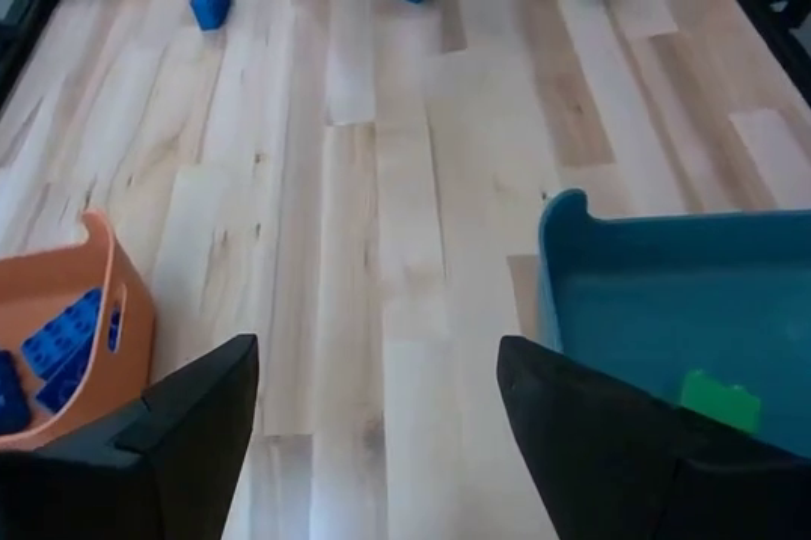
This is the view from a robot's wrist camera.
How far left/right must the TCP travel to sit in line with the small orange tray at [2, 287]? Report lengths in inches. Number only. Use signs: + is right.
-10.3
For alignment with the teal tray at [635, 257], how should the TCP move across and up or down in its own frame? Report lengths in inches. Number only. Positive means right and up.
[6.8, -1.4]
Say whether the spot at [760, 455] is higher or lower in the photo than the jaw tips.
lower
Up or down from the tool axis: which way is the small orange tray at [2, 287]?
down
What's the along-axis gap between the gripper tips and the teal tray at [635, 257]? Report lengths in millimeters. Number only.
189
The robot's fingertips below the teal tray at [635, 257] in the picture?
yes
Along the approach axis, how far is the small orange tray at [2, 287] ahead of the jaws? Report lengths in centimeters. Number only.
23.9
